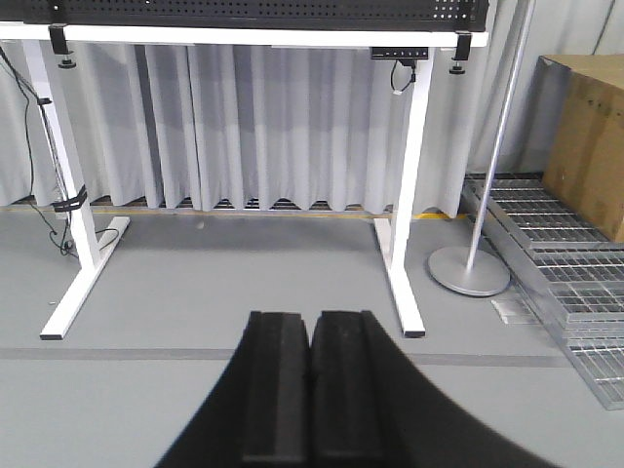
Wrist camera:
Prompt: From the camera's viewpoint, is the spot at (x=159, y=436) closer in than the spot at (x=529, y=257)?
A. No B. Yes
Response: B

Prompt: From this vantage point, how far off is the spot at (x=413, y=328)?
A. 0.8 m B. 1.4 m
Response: B

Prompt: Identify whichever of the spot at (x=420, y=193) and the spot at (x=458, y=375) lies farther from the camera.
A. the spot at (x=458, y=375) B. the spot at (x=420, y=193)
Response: B

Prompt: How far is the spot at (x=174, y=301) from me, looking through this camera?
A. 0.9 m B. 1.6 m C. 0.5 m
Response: B

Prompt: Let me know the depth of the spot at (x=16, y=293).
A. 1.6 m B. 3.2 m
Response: A

